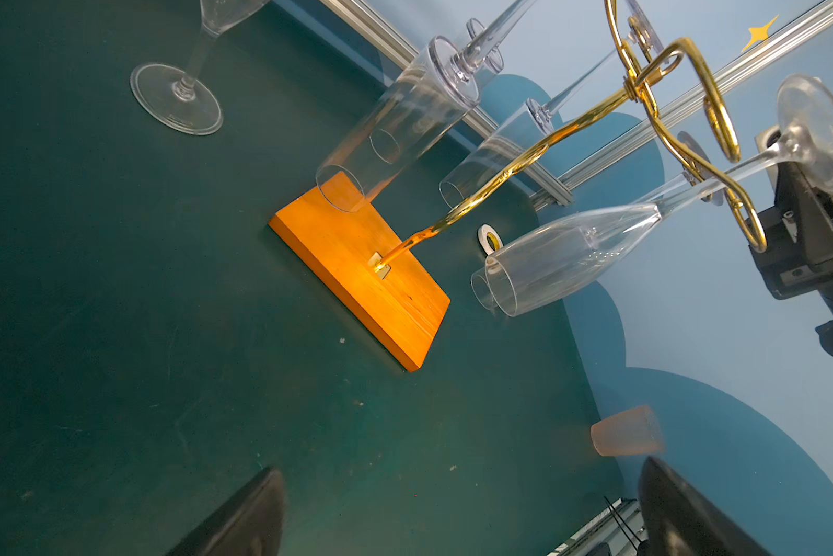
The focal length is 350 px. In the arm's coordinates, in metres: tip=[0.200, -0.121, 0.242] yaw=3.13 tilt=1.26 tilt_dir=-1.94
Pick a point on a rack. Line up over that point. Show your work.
Rack: at (740, 205)
Where the gripper would land: (180, 527)
Gap right in the image ≈ 0.143 m
Gap up in the image ≈ 0.142 m
Image right, in the arm's axes = (cos(yaw), sin(yaw)) = (cos(3.13), sin(3.13)) = (-1.000, 0.012)
Image up, in the arm's axes = (-sin(yaw), cos(yaw)) = (-0.012, -1.000)
Move = gap right · image right + gap up · image up = 0.143 · (-1.000, 0.012) + 0.142 · (-0.012, -1.000) = (-0.145, -0.140) m
Goal = tip + move = (0.200, -0.121) + (-0.145, -0.140) = (0.055, -0.261) m
Distance to move = √((-0.145)² + (-0.140)²) = 0.202 m
Lined up before the move (within 0.02 m)? 0.202 ≥ 0.02, so no
